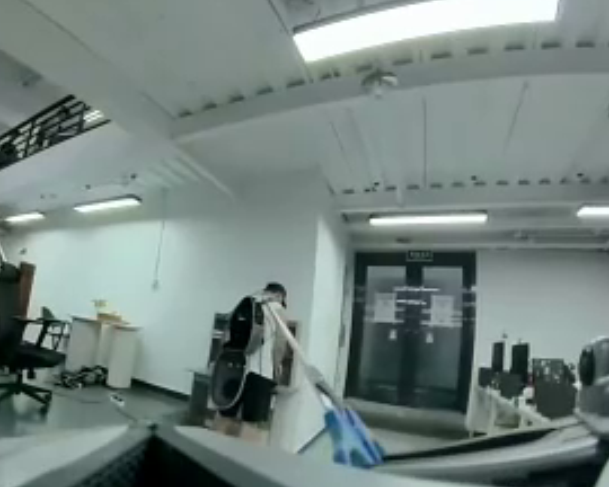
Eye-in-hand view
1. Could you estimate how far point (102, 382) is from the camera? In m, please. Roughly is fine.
approximately 2.94 m
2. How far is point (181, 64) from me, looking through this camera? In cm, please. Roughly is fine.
approximately 197 cm
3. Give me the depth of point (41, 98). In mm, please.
approximately 4204 mm
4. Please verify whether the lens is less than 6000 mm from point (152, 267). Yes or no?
yes
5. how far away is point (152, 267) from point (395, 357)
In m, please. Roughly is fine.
approximately 3.65 m
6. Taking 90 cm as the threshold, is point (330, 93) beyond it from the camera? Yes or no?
yes
